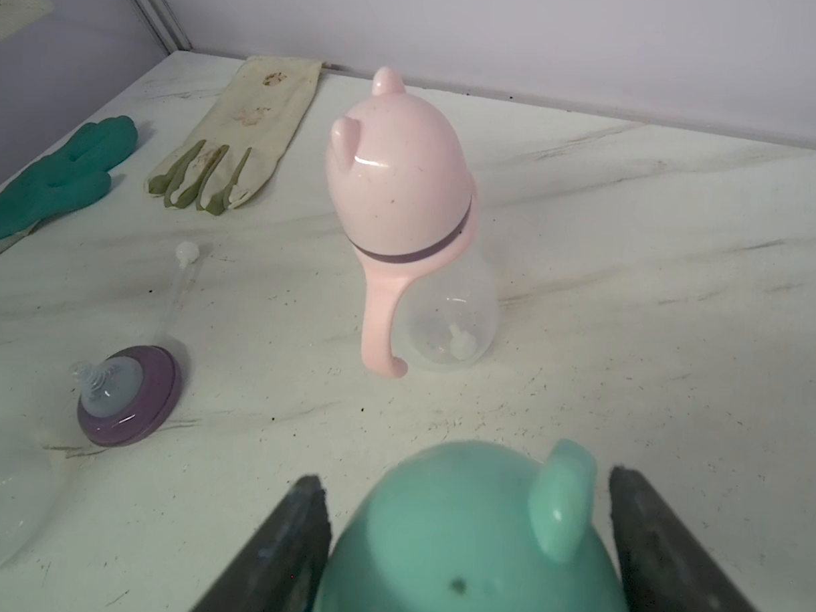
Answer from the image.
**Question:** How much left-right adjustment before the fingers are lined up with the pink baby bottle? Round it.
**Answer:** left 0.03 m

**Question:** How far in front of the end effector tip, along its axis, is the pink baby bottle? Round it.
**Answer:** 0.12 m

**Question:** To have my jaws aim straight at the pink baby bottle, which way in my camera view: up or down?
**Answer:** up

